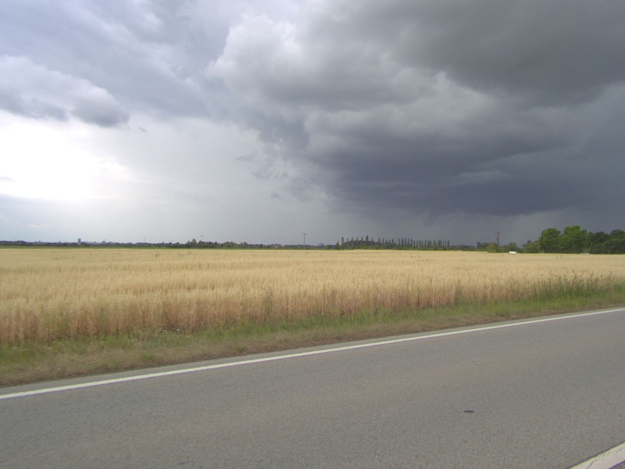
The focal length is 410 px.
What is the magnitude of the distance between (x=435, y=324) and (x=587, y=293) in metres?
7.43

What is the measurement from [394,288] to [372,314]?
1.63m

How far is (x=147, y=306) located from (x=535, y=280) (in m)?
11.3

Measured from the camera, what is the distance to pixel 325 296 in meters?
9.01

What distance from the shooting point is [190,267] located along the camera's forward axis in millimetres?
12258

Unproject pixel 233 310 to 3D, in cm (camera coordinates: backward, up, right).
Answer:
(-799, -141, -154)

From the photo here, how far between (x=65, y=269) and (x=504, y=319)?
10990 mm

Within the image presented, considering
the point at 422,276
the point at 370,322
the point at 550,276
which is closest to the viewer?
the point at 370,322

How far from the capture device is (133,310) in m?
7.14

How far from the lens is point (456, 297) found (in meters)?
10.2

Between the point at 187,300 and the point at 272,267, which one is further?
the point at 272,267

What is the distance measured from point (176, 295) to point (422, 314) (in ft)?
16.5

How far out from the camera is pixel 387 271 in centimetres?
1207

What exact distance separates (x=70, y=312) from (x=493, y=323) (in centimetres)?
782

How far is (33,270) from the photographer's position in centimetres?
1005

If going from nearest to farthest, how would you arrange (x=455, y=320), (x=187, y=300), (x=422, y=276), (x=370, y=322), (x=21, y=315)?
(x=21, y=315)
(x=187, y=300)
(x=370, y=322)
(x=455, y=320)
(x=422, y=276)

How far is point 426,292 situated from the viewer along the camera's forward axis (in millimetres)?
11066

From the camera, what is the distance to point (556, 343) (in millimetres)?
6697

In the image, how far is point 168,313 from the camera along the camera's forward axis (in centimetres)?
731

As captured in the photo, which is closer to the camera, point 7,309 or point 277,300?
point 7,309

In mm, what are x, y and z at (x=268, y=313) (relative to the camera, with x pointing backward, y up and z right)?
(-7762, -1432, -829)

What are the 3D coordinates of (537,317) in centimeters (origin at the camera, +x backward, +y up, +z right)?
(-927, -175, 493)

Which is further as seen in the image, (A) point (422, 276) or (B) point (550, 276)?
(B) point (550, 276)
